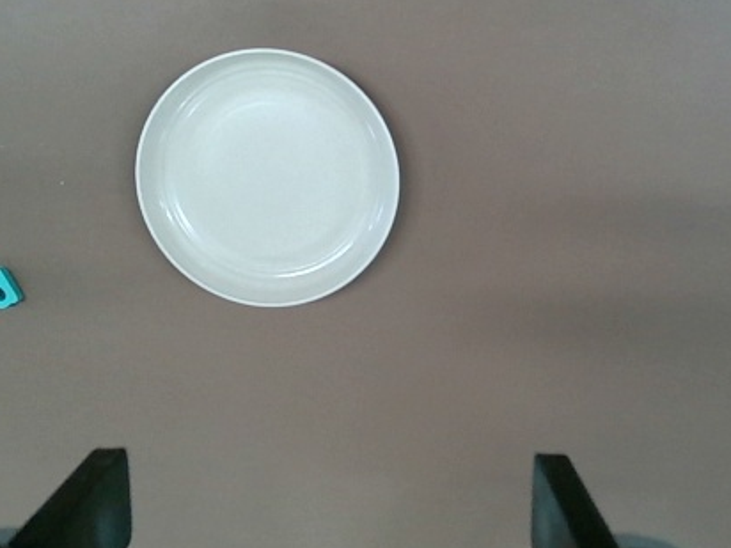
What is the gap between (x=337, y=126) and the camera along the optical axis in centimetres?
52.1

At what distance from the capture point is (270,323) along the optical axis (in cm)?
58.2

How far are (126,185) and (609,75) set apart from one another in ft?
1.269

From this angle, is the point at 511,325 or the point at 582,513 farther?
the point at 511,325

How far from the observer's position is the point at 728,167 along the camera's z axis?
1.722 ft

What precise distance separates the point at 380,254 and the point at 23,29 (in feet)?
1.064

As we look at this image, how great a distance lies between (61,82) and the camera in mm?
524

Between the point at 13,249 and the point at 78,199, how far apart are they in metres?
0.073

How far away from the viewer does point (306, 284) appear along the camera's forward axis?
558 mm

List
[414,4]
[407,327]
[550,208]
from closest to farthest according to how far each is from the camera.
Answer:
[414,4] → [550,208] → [407,327]

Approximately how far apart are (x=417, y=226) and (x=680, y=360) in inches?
9.90

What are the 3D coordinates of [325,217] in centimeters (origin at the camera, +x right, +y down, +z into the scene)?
(-3.1, -4.6, 54.6)

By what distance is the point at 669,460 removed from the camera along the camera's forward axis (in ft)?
1.994

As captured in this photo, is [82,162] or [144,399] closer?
[82,162]

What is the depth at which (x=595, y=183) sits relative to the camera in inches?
20.99

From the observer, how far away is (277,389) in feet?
1.973

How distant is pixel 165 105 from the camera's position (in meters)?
0.503

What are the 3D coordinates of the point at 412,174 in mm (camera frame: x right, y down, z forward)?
(37, -79, 537)

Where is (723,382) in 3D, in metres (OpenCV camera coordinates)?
(0.304, 0.092, 0.582)

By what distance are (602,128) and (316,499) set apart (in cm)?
40.5

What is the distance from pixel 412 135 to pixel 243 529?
39.0 centimetres

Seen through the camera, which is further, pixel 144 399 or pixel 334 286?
pixel 144 399

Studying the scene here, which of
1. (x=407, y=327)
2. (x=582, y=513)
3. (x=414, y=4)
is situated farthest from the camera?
(x=407, y=327)
